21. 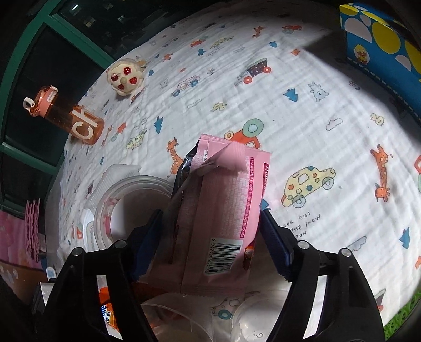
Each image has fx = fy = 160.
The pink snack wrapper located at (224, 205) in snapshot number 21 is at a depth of 10.5 cm.
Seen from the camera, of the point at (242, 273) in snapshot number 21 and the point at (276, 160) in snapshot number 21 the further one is the point at (276, 160) in snapshot number 21.
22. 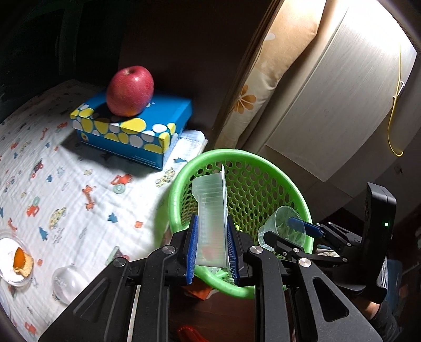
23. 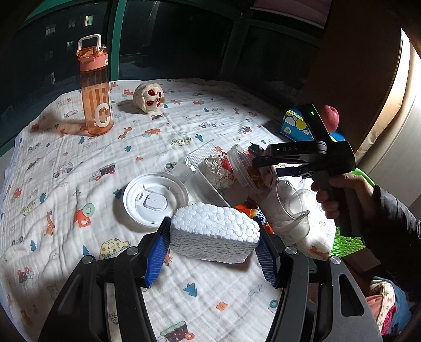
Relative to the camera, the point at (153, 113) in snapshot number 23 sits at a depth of 41.3 cm.
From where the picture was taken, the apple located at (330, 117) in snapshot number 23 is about 34.7 cm away.
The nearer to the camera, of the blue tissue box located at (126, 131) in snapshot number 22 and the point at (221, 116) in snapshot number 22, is the blue tissue box located at (126, 131) in snapshot number 22.
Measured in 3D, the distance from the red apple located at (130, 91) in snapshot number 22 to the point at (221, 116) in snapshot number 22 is 22.0 cm.
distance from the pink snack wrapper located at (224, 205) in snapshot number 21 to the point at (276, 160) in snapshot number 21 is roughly 6.2 cm
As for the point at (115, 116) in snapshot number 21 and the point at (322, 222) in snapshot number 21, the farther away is the point at (115, 116) in snapshot number 21.
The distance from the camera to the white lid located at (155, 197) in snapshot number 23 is 23.6 cm.
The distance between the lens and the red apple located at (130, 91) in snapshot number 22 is 19.6 cm.
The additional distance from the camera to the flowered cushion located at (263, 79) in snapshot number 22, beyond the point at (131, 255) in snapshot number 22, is 30.6 cm.
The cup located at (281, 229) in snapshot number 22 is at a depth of 20.2 cm.
